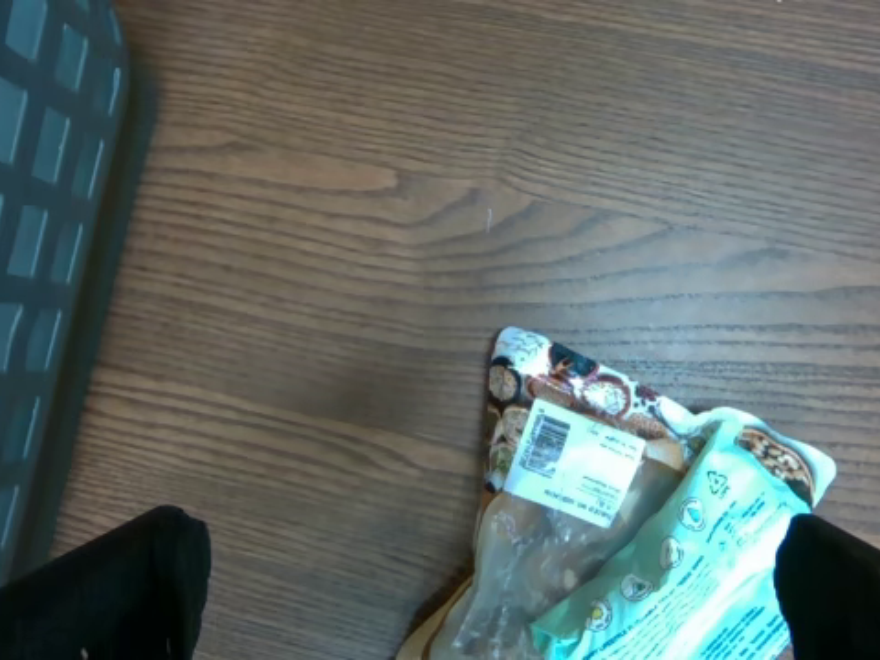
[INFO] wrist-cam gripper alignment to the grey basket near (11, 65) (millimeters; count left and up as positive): 152, 66
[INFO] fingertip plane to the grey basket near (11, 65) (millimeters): 136
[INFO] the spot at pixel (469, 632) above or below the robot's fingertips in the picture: below
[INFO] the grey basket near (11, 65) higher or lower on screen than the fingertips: higher
